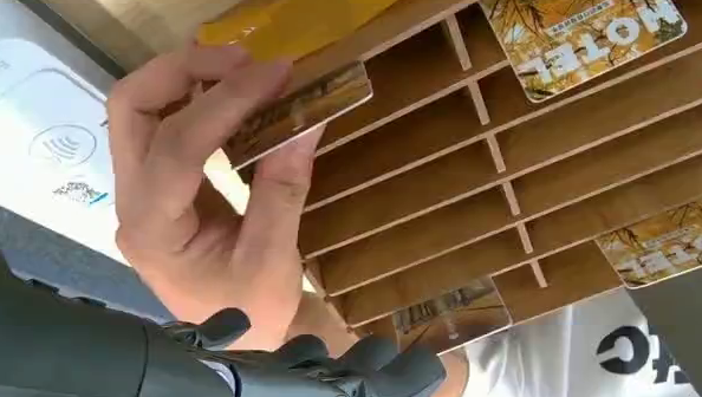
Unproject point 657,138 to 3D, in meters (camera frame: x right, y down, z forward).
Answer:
(0.137, -0.027, 0.241)

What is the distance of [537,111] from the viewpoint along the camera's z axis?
0.215 m

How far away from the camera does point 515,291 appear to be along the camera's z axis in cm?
27.8

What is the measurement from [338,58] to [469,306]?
0.449ft

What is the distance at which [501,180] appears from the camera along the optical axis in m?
0.232

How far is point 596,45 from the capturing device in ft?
0.632

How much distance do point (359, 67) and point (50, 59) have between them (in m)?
0.128

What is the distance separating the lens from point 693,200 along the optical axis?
245 millimetres

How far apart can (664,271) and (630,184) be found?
0.048 m

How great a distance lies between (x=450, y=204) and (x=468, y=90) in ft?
0.214

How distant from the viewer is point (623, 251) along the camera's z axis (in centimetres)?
24.4

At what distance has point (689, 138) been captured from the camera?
23.6 cm

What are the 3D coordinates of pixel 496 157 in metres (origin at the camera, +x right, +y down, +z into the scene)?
(0.062, -0.017, 0.227)

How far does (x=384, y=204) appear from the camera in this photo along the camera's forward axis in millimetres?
245
